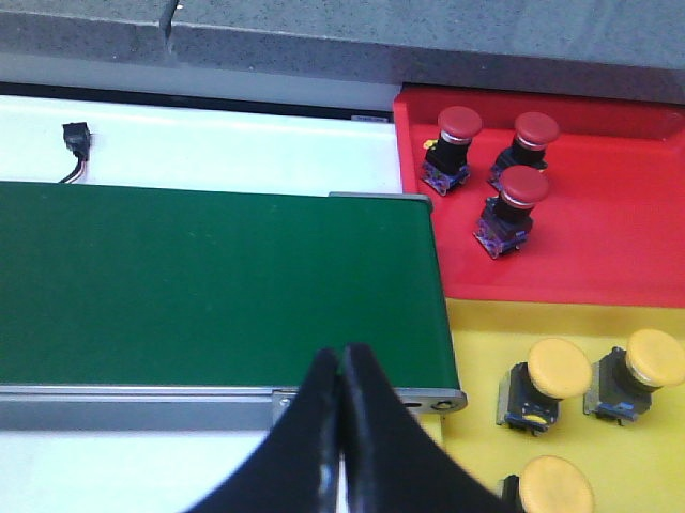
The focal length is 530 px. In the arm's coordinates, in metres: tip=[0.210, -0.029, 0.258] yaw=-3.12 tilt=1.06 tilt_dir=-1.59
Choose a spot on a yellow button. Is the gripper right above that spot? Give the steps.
Yellow button: pixel (560, 369)
Going straight down, the gripper lands: below the picture
Gap right in the picture ≈ 0.135 m
Gap up in the picture ≈ 0.092 m
Picture right, in the arm's axes = (cos(yaw), sin(yaw)) = (cos(-3.12), sin(-3.12)) = (-1.000, -0.022)
Picture up, in the arm's axes = (-sin(yaw), cos(yaw)) = (0.022, -1.000)
Move = gap right · picture right + gap up · picture up = 0.135 · (-1.000, -0.022) + 0.092 · (0.022, -1.000) = (-0.133, -0.095) m
Target = tip + move = (0.210, -0.029) + (-0.133, -0.095) = (0.077, -0.124) m
Distance to move = √((-0.133)² + (-0.095)²) = 0.163 m
Lined up (within 0.02 m)? 0.163 ≥ 0.02, so no
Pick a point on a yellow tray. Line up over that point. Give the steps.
Yellow tray: pixel (634, 464)
Going straight down, the gripper lands: below the picture
Gap right in the picture ≈ 0.206 m
Gap up in the picture ≈ 0.065 m
Picture right, in the arm's axes = (cos(yaw), sin(yaw)) = (cos(-3.12), sin(-3.12)) = (-1.000, -0.022)
Picture up, in the arm's axes = (-sin(yaw), cos(yaw)) = (0.022, -1.000)
Move = gap right · picture right + gap up · picture up = 0.206 · (-1.000, -0.022) + 0.065 · (0.022, -1.000) = (-0.205, -0.070) m
Target = tip + move = (0.210, -0.029) + (-0.205, -0.070) = (0.005, -0.099) m
Distance to move = √((-0.205)² + (-0.070)²) = 0.217 m
Lined up before moving (within 0.02 m)? 0.217 ≥ 0.02, so no
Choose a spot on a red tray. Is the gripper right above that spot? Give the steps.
Red tray: pixel (605, 245)
Going straight down, the gripper lands: below the picture
Gap right in the picture ≈ 0.247 m
Gap up in the picture ≈ 0.251 m
Picture right, in the arm's axes = (cos(yaw), sin(yaw)) = (cos(-3.12), sin(-3.12)) = (-1.000, -0.022)
Picture up, in the arm's axes = (-sin(yaw), cos(yaw)) = (0.022, -1.000)
Move = gap right · picture right + gap up · picture up = 0.247 · (-1.000, -0.022) + 0.251 · (0.022, -1.000) = (-0.241, -0.256) m
Target = tip + move = (0.210, -0.029) + (-0.241, -0.256) = (-0.031, -0.285) m
Distance to move = √((-0.241)² + (-0.256)²) = 0.352 m
Lined up (within 0.02 m)? 0.352 ≥ 0.02, so no
